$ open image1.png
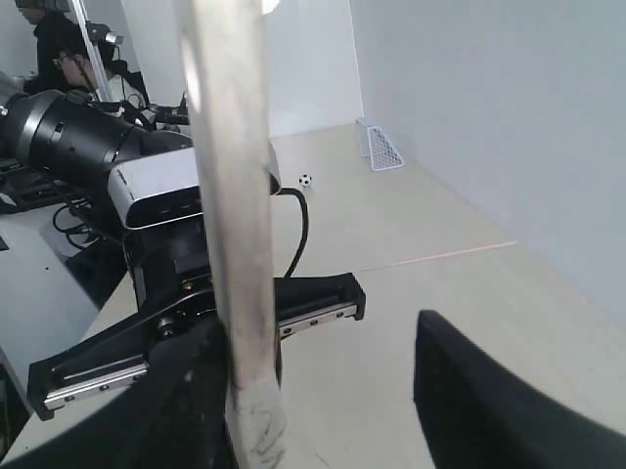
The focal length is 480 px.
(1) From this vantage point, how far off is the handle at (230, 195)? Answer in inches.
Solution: 3.5
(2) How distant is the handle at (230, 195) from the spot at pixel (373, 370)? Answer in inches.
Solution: 19.9
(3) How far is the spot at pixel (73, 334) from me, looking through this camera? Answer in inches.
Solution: 52.2
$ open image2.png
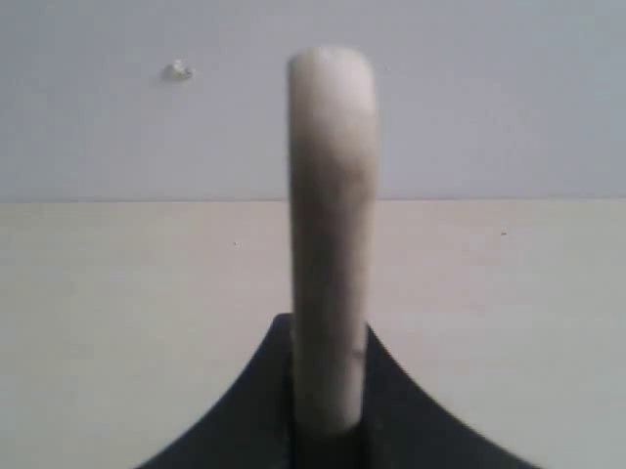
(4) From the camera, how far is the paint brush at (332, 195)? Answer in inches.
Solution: 2.4
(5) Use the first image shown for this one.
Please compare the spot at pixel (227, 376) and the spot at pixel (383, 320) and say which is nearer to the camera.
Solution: spot at pixel (227, 376)
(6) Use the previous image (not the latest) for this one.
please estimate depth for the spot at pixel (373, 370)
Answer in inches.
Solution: 21.7
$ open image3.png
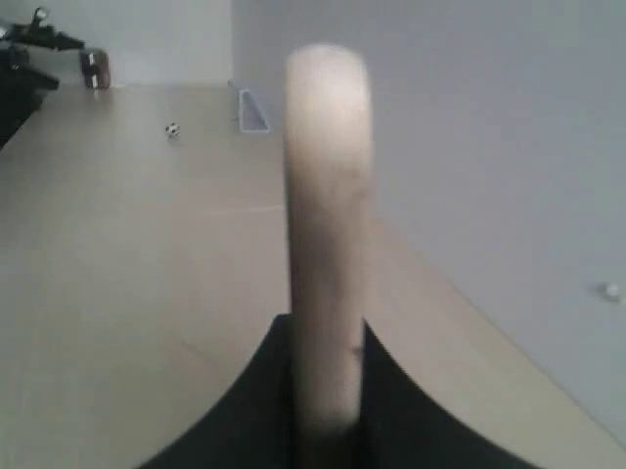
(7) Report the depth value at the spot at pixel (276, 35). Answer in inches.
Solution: 55.3
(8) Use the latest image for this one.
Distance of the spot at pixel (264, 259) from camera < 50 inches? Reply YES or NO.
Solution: YES
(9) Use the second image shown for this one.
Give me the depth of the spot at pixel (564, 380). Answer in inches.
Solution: 10.8
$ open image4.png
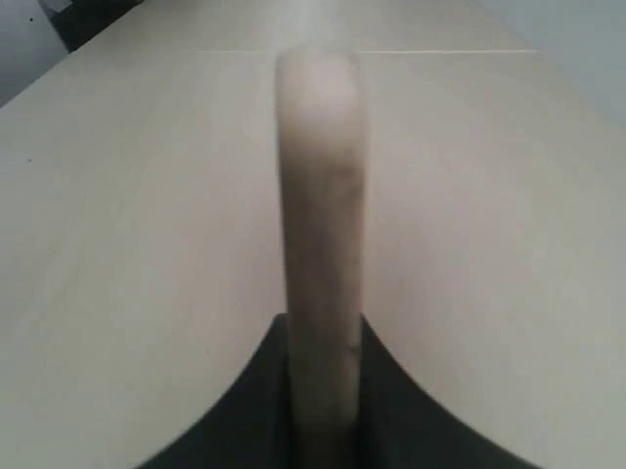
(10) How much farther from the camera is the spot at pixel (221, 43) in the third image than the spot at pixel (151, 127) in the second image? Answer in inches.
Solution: 60.9
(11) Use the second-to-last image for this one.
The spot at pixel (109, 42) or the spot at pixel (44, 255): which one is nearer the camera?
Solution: spot at pixel (44, 255)
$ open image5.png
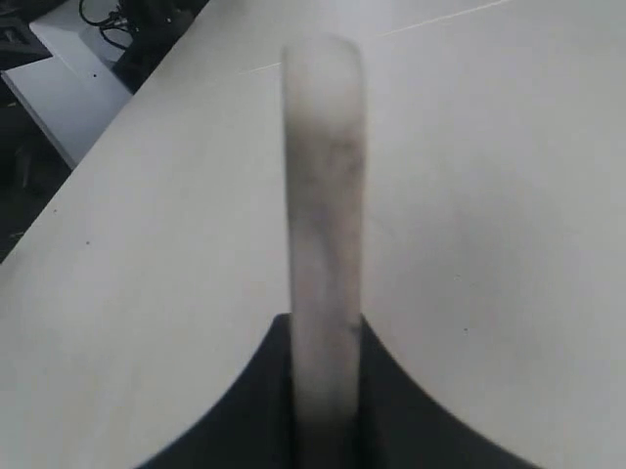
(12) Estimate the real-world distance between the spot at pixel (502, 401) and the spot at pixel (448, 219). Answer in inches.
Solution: 5.3
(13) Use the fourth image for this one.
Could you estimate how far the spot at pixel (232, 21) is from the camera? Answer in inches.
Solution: 33.3
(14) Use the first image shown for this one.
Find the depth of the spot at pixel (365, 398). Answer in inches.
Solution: 20.3
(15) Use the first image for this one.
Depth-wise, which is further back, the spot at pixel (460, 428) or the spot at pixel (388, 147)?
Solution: spot at pixel (388, 147)
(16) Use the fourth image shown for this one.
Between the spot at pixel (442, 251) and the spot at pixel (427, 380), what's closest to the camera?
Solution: spot at pixel (427, 380)
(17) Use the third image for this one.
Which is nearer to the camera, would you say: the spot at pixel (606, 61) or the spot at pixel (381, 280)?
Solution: spot at pixel (606, 61)
